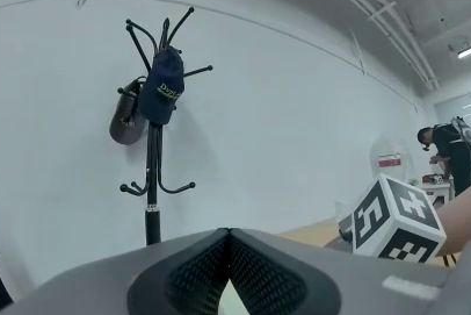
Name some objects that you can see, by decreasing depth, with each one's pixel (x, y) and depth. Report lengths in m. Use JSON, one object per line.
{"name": "black electric fan", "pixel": [153, 180], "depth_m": 0.525}
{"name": "dark blue cap", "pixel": [164, 85], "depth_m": 0.494}

